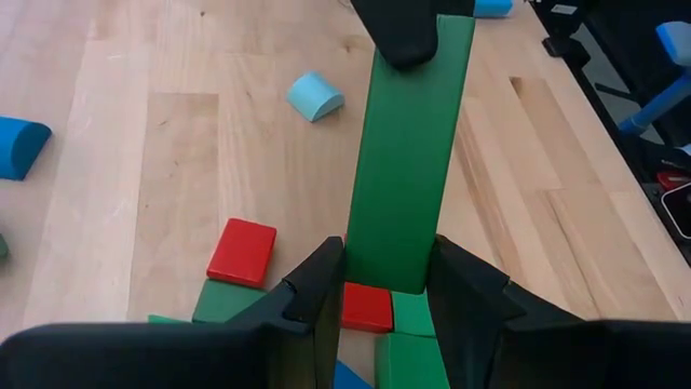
Is the cyan block at pixel <315, 97> less than 73 millimeters wide?
Answer:
yes
When the long green block at pixel <414, 101> is moved over to the cyan block at pixel <315, 97>, does it end up farther from the camera or closer to it?
Answer:
farther
